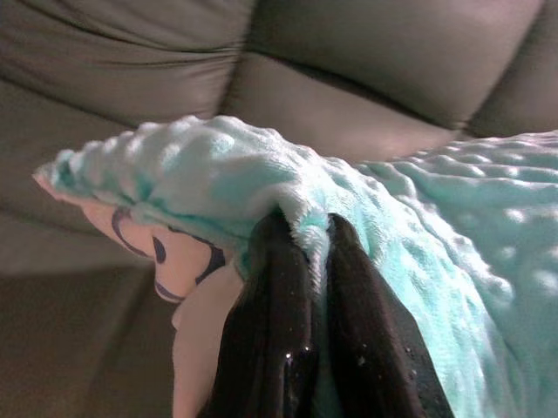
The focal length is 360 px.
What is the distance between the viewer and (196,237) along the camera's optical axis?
5.08 inches

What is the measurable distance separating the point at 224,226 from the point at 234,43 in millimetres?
735

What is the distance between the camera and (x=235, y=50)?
765mm

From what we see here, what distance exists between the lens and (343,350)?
0.062 metres

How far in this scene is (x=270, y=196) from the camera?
9.9cm

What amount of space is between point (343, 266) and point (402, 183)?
0.431 feet

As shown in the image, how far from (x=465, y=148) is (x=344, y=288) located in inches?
8.20

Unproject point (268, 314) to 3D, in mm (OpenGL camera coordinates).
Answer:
(-2, -18, -62)

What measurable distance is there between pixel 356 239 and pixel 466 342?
0.217ft

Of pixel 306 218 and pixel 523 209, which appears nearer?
pixel 306 218

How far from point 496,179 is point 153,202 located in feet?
0.557

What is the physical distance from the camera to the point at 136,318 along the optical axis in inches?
17.72

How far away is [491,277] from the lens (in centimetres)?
14.7

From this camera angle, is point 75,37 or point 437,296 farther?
point 75,37

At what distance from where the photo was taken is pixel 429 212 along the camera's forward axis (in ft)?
0.571

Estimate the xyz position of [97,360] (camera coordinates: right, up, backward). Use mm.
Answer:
(-210, -169, -402)

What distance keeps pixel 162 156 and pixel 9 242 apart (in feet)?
1.484

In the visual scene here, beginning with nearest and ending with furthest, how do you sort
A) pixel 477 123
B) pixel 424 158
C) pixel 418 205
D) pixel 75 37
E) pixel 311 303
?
pixel 311 303, pixel 418 205, pixel 424 158, pixel 75 37, pixel 477 123

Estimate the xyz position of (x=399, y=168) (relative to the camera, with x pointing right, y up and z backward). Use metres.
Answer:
(0.068, 0.025, -0.207)

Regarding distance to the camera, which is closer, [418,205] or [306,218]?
[306,218]

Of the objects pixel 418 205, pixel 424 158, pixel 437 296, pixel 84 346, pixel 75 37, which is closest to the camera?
pixel 437 296

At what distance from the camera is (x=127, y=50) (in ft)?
2.209

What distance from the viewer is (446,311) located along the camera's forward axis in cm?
11.7
